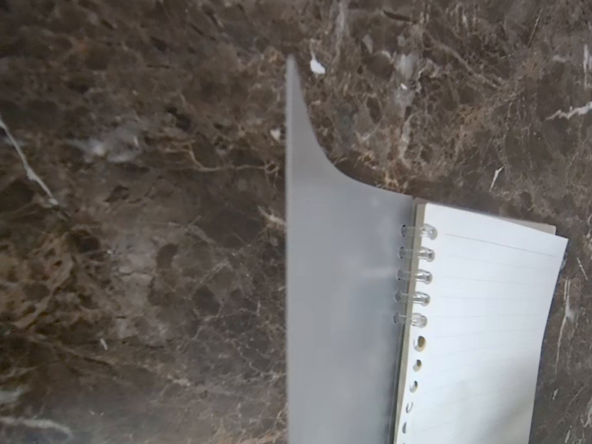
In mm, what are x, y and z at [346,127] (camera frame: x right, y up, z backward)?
(21, 35, -167)

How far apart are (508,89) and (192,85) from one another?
0.191m

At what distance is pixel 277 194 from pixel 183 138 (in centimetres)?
3.8

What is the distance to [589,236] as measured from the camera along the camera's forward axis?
1.042ft

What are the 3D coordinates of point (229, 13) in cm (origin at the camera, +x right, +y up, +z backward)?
(-2.2, 6.3, -13.7)

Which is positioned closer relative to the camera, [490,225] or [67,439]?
[67,439]

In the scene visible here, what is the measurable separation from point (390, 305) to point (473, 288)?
67 millimetres

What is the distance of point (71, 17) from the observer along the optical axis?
0.110 m

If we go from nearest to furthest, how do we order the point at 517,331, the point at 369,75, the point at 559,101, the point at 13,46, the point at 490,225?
the point at 13,46, the point at 369,75, the point at 490,225, the point at 517,331, the point at 559,101

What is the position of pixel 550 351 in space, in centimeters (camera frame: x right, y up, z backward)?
(19.0, -9.1, -28.7)

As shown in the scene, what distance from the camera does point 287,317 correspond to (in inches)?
5.93

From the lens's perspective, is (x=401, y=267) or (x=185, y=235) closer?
(x=185, y=235)

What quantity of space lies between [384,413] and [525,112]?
189 millimetres

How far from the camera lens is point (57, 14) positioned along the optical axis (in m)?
0.108

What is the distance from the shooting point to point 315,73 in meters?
0.157

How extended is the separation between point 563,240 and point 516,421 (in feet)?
0.412

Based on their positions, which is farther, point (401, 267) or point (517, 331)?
point (517, 331)

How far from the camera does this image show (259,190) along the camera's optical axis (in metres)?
0.143

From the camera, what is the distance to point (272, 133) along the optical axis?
14.6cm

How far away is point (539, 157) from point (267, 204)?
0.682 feet

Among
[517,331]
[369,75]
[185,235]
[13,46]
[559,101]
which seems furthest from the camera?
[559,101]

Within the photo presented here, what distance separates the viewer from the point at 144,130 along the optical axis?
121 mm

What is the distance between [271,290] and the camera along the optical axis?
0.146 metres
